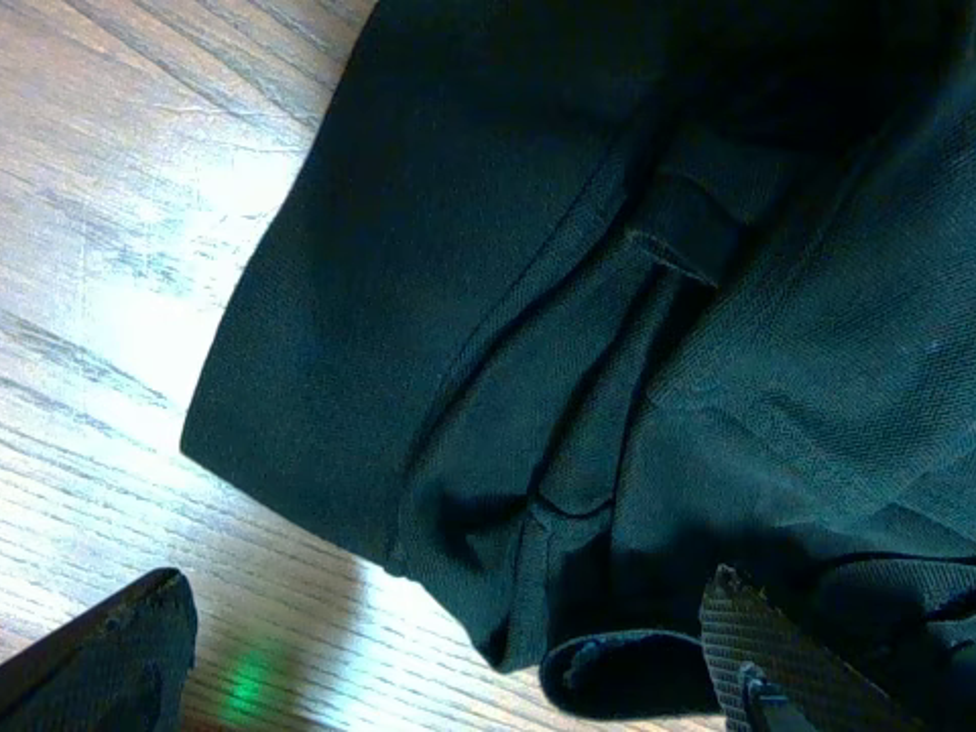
**Should the hand be moved left or right to match up with the garment at (659,326)?**
Should be right.

**How far forward until the jaws are level with the garment at (659,326)?**
It's 0.07 m.

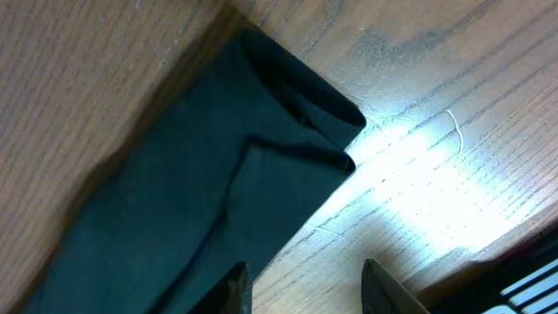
**Should the hand be moved left or right to match up with the garment at (240,162)?**
Should be left.

**How far forward until the jaws are level with the garment at (240,162)?**
It's 0.10 m.

